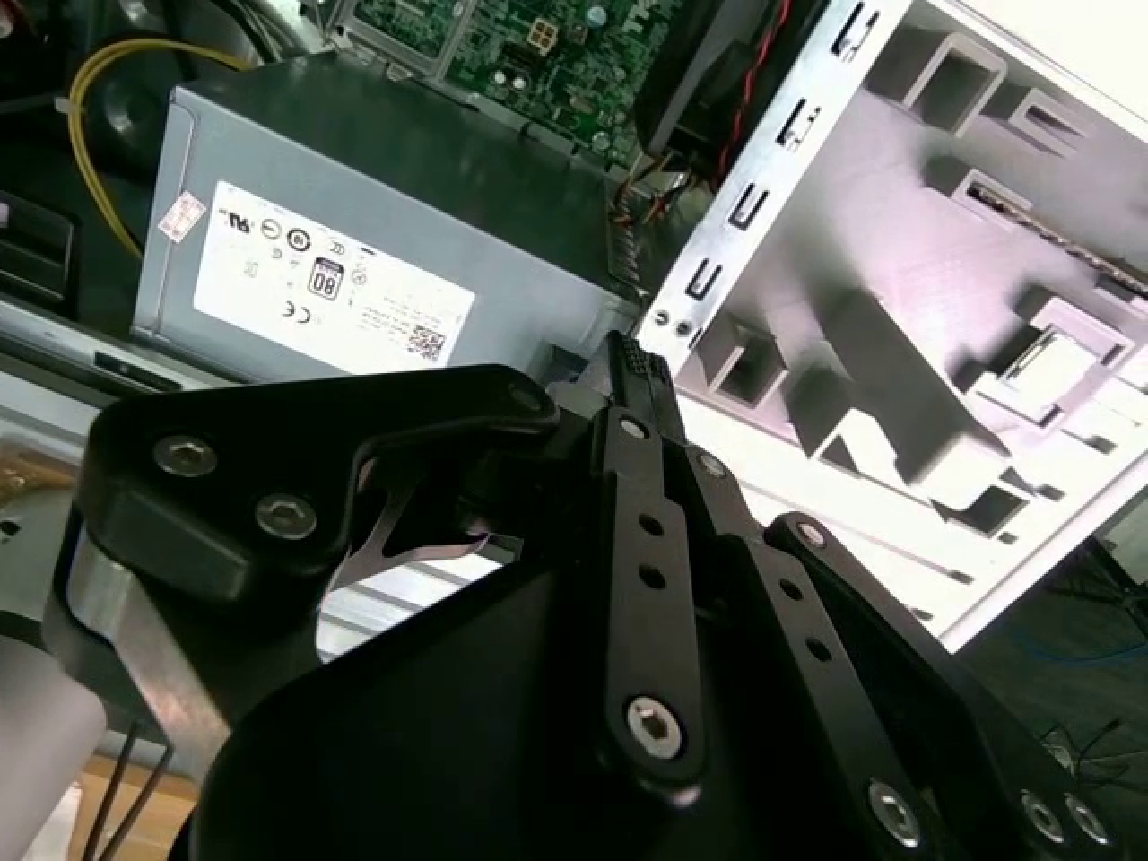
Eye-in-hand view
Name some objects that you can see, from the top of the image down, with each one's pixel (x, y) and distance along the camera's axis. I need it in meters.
- yellow cable: [92, 69]; 0.255 m
- green circuit board: [576, 70]; 0.304 m
- gray metal power supply: [327, 214]; 0.200 m

